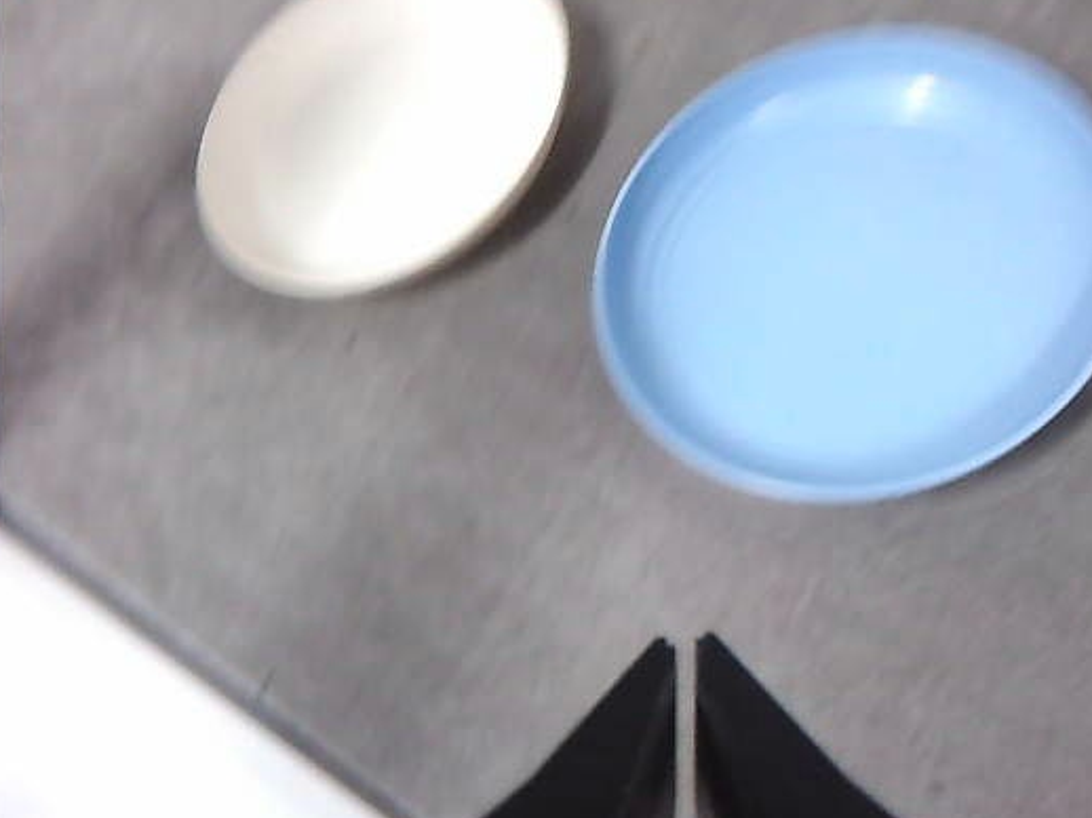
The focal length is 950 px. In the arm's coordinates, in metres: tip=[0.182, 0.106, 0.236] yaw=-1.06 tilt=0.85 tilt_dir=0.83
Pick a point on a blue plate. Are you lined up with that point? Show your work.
Blue plate: at (873, 258)
Spot straight below the gripper: (900, 793)
Offset right in the picture ≈ 0.008 m (measured parallel to the ground, though from here the point appears left of the landing spot)
Offset up in the picture ≈ 0.197 m
Picture right, in the arm's axes = (cos(yaw), sin(yaw)) = (cos(-1.06), sin(-1.06)) = (0.489, -0.872)
Picture up, in the arm's axes = (-sin(yaw), cos(yaw)) = (0.872, 0.489)
Move = offset right · picture right + offset up · picture up = 0.008 · (0.489, -0.872) + 0.197 · (0.872, 0.489) = (0.176, 0.089) m
Goal = tip + move = (0.182, 0.106) + (0.176, 0.089) = (0.358, 0.195) m
Distance to move = √(0.176² + 0.089²) = 0.197 m
Lined up (within 0.02 m)? 0.197 ≥ 0.02, so no
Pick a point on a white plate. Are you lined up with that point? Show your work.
White plate: at (384, 114)
Spot straight below the gripper: (900, 793)
Offset right in the picture ≈ -0.225 m
Offset up in the picture ≈ 0.322 m
Picture right, in the arm's axes = (cos(yaw), sin(yaw)) = (cos(-1.06), sin(-1.06)) = (0.489, -0.872)
Picture up, in the arm's axes = (-sin(yaw), cos(yaw)) = (0.872, 0.489)
Move = offset right · picture right + offset up · picture up = -0.225 · (0.489, -0.872) + 0.322 · (0.872, 0.489) = (0.171, 0.354) m
Goal = tip + move = (0.182, 0.106) + (0.171, 0.354) = (0.353, 0.460) m
Distance to move = √(0.171² + 0.354²) = 0.393 m
Lined up (within 0.02 m)? 0.393 ≥ 0.02, so no
